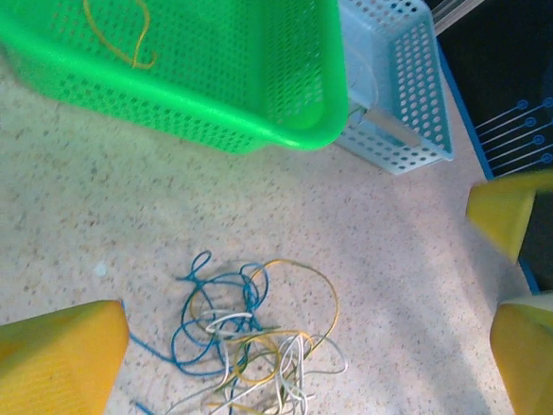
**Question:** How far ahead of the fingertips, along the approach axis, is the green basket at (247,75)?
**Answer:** The forward distance from the fingertips along the approach axis to the green basket at (247,75) is 32.8 cm.

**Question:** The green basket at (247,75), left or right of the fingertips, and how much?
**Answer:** In the left-right direction, the green basket at (247,75) is displaced from the claw by 6.5 cm to the left.

